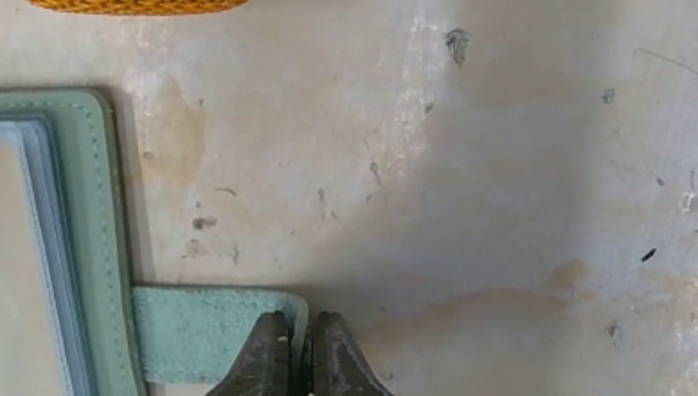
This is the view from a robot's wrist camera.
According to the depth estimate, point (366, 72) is 5.4 inches from the camera.
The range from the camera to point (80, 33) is 5.9 inches.
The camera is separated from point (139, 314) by 6.4 inches.
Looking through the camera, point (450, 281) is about 5.6 inches away.
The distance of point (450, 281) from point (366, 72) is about 1.6 inches.
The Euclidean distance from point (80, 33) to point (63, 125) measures 0.7 inches.
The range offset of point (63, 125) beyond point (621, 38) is 1.2 inches.
